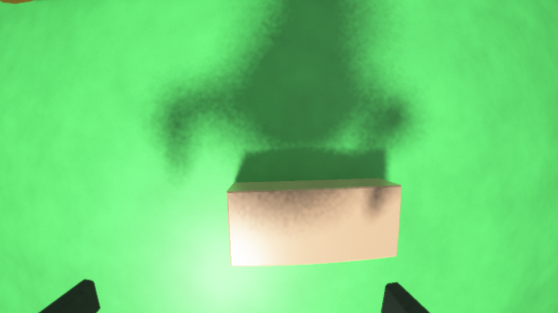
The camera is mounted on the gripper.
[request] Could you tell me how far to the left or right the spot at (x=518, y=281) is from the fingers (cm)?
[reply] Around 24.3 centimetres right.
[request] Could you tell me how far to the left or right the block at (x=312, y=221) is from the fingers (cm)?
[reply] Around 3.4 centimetres right.
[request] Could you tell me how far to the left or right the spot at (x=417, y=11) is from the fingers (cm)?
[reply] Around 11.7 centimetres right.
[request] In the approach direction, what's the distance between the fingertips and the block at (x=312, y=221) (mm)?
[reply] 51 millimetres along the approach axis.
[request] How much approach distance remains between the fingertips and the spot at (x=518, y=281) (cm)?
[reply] Approx. 8.2 centimetres.
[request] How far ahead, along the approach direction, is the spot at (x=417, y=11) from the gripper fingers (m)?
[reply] Around 0.086 metres forward.
